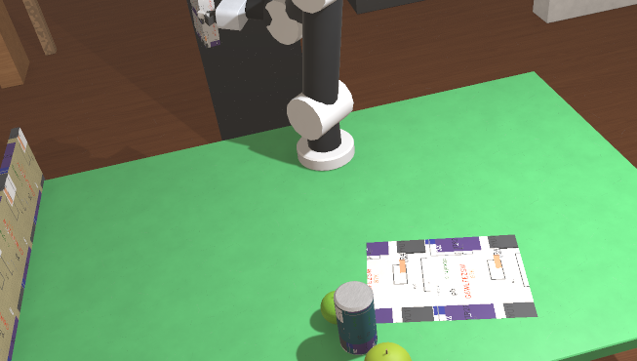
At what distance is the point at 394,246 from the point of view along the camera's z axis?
1309 mm

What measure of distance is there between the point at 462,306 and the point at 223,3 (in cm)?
87.1

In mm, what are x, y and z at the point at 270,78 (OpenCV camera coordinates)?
(-197, -419, 2674)

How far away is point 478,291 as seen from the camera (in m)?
1.192

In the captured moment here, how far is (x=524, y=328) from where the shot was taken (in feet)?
3.661

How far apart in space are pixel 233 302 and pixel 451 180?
1.827ft

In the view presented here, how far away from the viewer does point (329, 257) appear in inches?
51.44

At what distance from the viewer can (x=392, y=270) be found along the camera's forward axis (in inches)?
49.48

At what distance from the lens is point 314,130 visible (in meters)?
1.467

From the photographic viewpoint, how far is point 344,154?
152.2 cm

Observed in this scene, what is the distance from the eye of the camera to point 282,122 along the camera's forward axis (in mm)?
2811

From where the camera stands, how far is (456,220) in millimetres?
1349

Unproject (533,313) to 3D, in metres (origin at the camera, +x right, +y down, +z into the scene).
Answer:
(0.378, 0.234, 1.138)

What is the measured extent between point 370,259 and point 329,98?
379 mm

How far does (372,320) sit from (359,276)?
189mm

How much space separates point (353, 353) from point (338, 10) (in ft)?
2.185

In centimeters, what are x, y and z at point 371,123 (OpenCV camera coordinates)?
(13.5, -14.6, 166.8)
